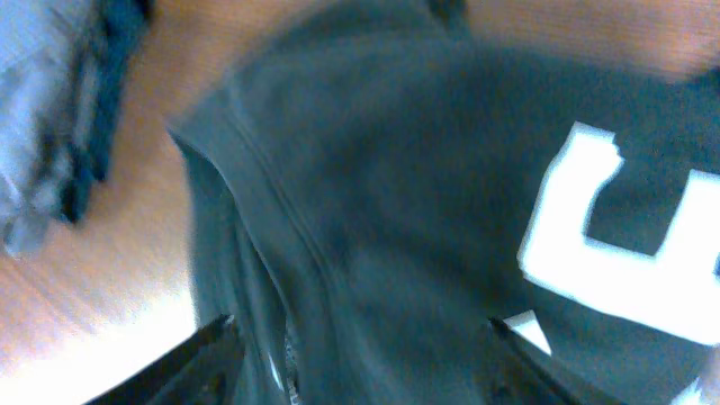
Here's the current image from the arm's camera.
If I want the jaws centered on the black T-shirt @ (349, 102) vertically in the wrist view, how far up or down do I go? Answer: 48 millimeters up
Please report the distance between the lens and the black T-shirt. Answer: 137 millimeters
lateral offset of the black T-shirt from the gripper fingers? Answer: 3 millimeters left
